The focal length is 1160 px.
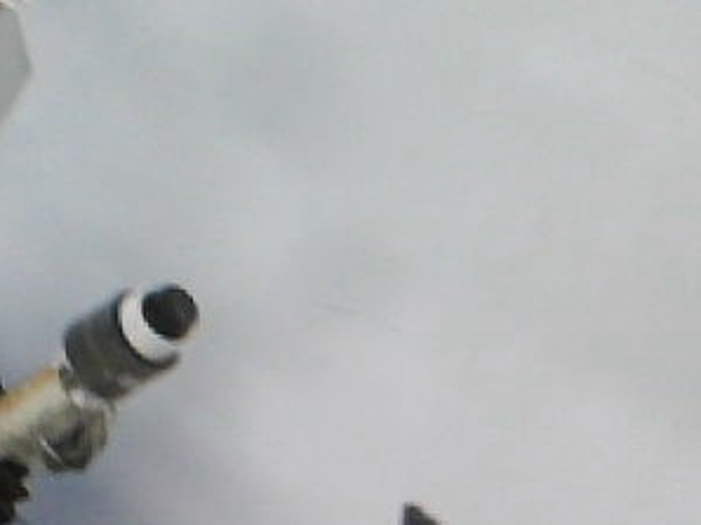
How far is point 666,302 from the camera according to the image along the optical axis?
0.352m

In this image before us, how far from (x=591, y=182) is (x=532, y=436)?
0.276 ft

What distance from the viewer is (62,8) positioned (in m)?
0.497

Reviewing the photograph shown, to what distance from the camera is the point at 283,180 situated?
0.437m

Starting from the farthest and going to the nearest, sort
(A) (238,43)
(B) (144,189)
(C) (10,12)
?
(B) (144,189)
(A) (238,43)
(C) (10,12)

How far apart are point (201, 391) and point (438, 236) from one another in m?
0.135

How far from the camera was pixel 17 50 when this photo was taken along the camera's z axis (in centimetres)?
26.5

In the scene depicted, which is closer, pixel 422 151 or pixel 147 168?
pixel 422 151

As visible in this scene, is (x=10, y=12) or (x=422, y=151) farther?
(x=422, y=151)

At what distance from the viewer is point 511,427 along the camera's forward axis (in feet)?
1.269

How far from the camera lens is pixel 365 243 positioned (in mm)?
416

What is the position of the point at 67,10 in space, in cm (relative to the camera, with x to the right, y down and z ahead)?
(-12.2, -10.8, 49.5)

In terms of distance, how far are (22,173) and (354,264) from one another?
0.625ft

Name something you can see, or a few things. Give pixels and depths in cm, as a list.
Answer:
- marker (99, 377): 28.2 cm

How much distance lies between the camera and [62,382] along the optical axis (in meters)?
0.289

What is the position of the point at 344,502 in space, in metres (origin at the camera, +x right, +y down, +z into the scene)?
(-0.002, 0.090, 0.434)

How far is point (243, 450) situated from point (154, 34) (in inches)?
6.77

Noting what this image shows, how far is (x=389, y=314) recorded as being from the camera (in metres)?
0.413
